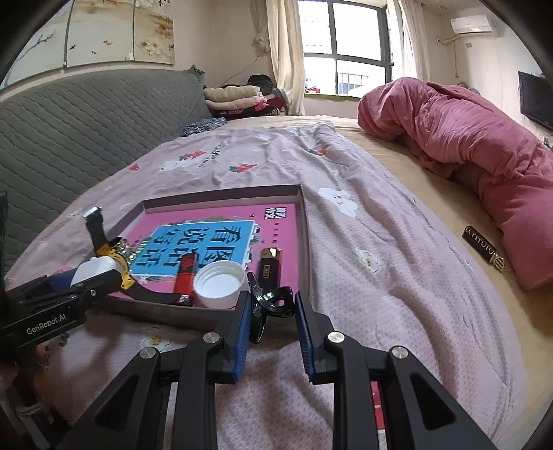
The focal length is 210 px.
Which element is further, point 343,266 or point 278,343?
point 343,266

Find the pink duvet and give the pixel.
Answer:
(484, 138)

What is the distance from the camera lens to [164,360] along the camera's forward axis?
0.06 m

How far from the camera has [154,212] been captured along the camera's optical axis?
35.9cm

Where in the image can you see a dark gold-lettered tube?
(484, 249)

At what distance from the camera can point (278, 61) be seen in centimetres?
189.7

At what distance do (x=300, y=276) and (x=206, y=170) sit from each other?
17.00 inches

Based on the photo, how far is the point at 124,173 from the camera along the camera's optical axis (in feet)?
1.94

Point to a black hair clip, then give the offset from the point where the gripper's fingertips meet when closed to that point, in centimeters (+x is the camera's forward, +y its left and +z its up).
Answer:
(270, 301), offset (-1.7, 0.4, 0.4)

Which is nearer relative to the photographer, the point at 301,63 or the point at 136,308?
the point at 136,308

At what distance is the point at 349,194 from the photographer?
37.6 centimetres

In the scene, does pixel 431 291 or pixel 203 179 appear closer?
pixel 431 291

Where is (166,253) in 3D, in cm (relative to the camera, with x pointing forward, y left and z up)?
(25.5, 14.3, -1.5)

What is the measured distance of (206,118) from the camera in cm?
153.1

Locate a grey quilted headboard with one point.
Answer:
[69,138]

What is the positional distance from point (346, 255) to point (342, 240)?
0.077 ft

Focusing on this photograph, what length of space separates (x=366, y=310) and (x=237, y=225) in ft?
0.67

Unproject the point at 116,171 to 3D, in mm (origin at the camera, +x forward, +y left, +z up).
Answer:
(717, 711, 315)

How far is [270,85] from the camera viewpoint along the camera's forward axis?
2.06m

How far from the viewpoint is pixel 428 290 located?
0.18 metres

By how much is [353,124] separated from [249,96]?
3.263ft
